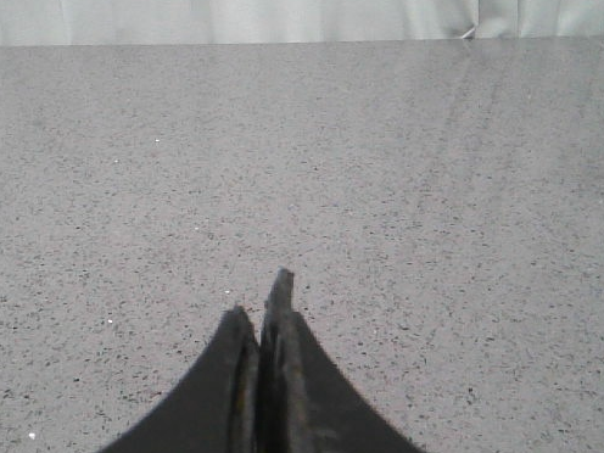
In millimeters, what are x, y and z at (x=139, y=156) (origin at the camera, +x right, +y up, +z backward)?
(-142, 61, -514)

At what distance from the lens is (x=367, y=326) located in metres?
0.350

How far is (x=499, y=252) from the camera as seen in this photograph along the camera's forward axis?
411mm

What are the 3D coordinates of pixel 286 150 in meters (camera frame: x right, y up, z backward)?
(-0.014, 0.068, -0.528)

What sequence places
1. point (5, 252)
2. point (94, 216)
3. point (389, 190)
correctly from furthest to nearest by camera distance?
point (389, 190) → point (94, 216) → point (5, 252)

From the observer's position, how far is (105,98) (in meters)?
0.618

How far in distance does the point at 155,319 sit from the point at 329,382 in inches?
11.00

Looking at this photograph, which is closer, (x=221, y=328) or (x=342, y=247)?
(x=221, y=328)

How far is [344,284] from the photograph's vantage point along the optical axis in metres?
0.380

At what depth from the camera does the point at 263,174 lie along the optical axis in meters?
0.493

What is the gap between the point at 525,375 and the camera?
12.74 inches

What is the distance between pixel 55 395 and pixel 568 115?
52.4 centimetres

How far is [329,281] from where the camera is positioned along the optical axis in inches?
15.03

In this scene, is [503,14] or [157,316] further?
[503,14]

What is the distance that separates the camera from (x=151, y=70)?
686mm

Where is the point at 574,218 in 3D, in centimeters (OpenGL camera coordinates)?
(19.7, 0.6, -44.9)

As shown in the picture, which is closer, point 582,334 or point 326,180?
point 582,334

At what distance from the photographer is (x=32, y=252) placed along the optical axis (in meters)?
0.398

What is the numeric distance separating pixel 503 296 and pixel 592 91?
37.9 cm

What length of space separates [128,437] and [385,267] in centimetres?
33.6

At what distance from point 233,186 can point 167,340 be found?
17.1 cm

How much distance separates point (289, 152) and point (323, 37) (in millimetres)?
318

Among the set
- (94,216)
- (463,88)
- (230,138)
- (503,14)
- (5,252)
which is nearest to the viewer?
(5,252)
